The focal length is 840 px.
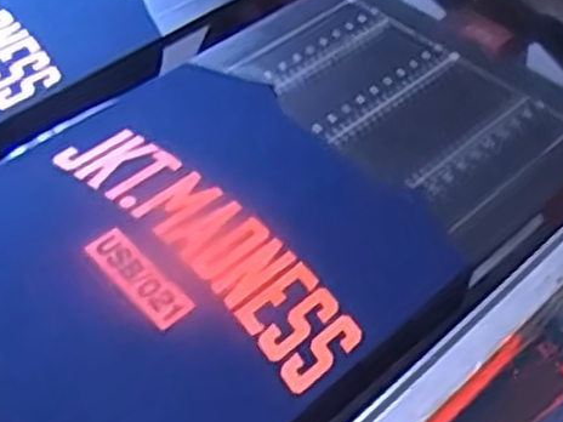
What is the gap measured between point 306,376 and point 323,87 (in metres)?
0.329

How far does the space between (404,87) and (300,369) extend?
0.336m

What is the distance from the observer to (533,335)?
64.6cm

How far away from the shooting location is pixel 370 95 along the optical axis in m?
0.849

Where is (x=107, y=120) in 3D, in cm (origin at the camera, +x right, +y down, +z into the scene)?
(-16.8, -9.0, 84.2)

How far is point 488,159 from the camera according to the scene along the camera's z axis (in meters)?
0.784

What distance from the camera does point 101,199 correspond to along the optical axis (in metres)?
0.795

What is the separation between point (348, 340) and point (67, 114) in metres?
0.403

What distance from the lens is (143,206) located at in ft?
2.577

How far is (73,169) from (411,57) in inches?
14.02

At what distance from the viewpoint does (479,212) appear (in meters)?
0.743

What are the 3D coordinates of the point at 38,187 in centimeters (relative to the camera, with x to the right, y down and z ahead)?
(-22.1, -2.4, 80.8)

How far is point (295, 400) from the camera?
0.640 metres

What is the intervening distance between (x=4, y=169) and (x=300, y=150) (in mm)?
275

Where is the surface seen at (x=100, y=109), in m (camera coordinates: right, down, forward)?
(-0.178, -0.103, 0.858)

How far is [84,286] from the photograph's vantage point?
0.753 m

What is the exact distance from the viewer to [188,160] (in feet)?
2.648
